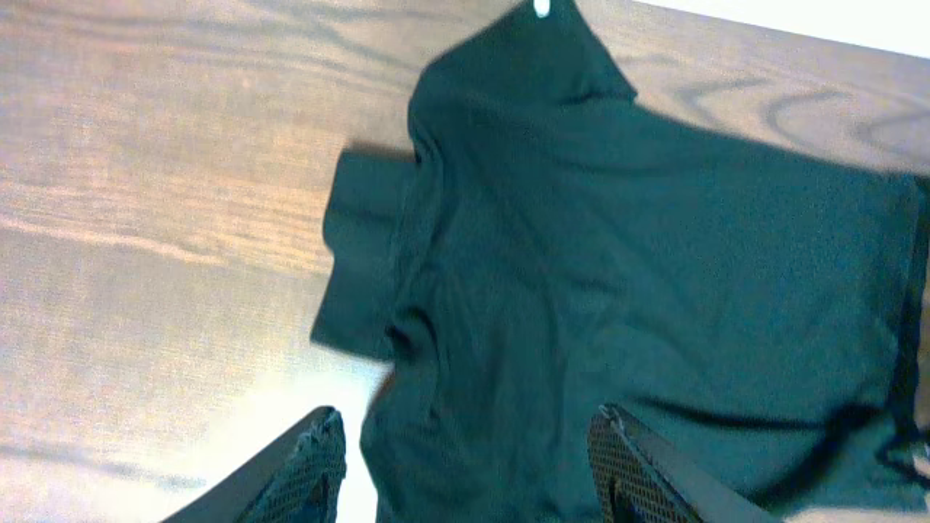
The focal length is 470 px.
How far should I advance the hand so its fingertips are level with the fabric at <605, 254>?
350 mm
how far is the fabric at <605, 254> off the gripper centerline, left or right?
right 135 mm
